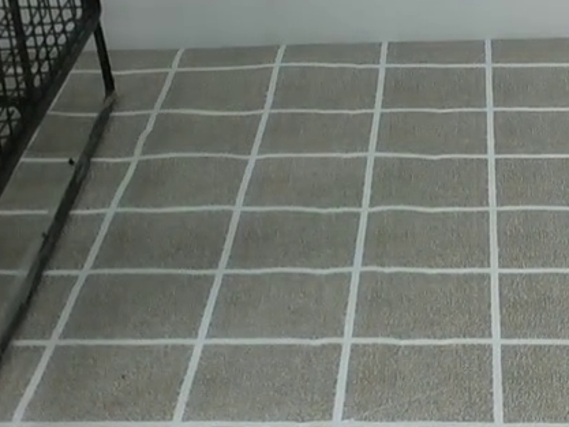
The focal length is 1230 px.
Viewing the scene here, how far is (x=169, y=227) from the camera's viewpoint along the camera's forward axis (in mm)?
472

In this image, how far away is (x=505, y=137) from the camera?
0.509 m

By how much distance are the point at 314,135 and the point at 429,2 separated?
4.13 inches

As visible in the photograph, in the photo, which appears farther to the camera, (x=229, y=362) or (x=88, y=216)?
(x=88, y=216)

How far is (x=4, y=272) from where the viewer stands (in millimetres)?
454

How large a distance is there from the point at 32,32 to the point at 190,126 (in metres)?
0.074

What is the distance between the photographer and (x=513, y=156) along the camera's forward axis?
49.5 cm

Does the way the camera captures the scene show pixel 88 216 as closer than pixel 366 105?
Yes

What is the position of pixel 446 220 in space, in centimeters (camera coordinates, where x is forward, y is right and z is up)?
(45.9, 6.1, -0.2)

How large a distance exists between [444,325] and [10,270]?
0.521 feet

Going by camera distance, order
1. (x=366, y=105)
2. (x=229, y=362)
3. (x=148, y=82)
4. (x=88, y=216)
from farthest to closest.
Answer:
(x=148, y=82), (x=366, y=105), (x=88, y=216), (x=229, y=362)

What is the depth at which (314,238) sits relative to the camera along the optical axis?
1.495 ft

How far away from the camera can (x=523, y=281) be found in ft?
1.383

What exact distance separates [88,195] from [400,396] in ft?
0.582

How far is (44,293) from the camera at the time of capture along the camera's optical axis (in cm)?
44.1

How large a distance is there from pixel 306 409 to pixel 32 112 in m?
0.167

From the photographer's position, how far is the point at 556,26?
58.4 centimetres

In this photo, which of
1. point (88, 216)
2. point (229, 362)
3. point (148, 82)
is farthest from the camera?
point (148, 82)

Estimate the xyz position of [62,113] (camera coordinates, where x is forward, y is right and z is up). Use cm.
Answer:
(55.8, -9.7, 4.4)

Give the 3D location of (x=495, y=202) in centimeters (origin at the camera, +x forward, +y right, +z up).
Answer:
(46.7, 8.1, 0.4)

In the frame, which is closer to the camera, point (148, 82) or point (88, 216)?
point (88, 216)

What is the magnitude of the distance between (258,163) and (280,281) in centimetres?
8.6

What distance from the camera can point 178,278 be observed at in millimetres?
442
